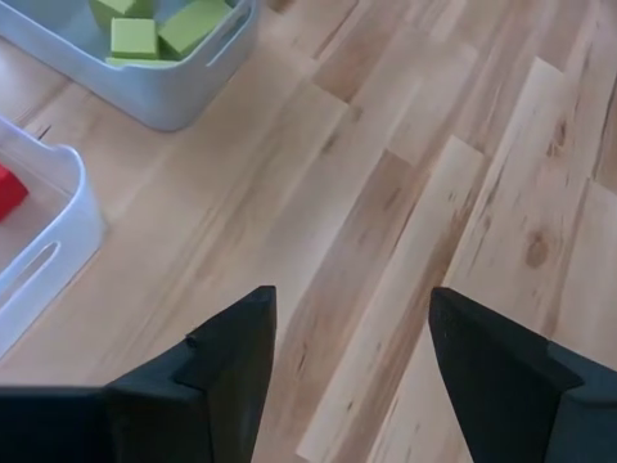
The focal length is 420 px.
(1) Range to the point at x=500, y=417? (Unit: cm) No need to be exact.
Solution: 7 cm
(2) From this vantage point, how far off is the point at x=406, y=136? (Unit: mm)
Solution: 353 mm
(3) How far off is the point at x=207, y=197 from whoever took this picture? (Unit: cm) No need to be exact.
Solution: 30 cm
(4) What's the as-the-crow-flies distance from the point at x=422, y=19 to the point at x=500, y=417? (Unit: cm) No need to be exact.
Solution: 41 cm
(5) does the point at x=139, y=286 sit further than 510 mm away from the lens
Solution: no
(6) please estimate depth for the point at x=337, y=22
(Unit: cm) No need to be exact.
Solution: 38 cm
